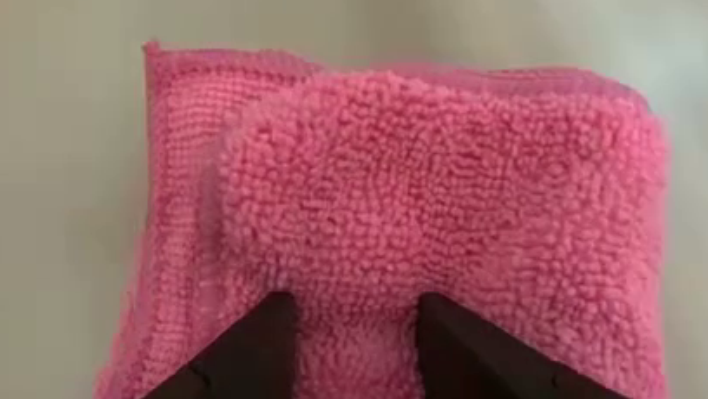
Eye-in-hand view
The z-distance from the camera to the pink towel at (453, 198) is 4.4 inches.
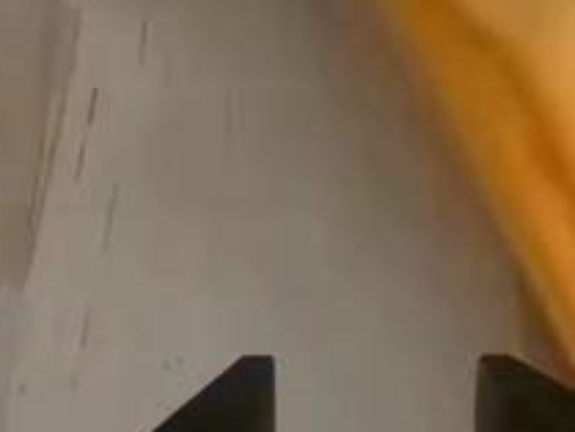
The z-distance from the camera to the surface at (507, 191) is 8.1 inches.
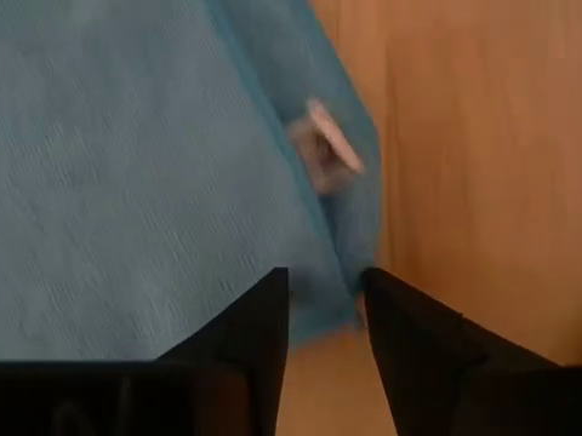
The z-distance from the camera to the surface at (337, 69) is 4.5 inches.
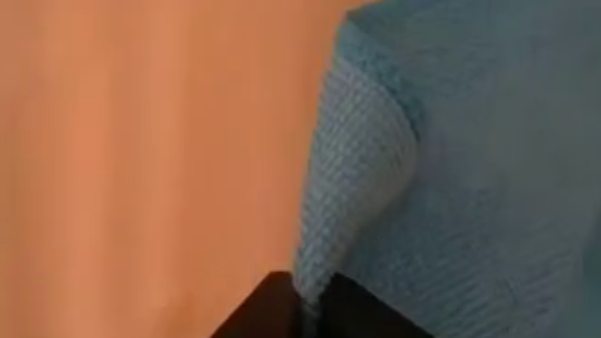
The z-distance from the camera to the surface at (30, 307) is 12.2 inches.
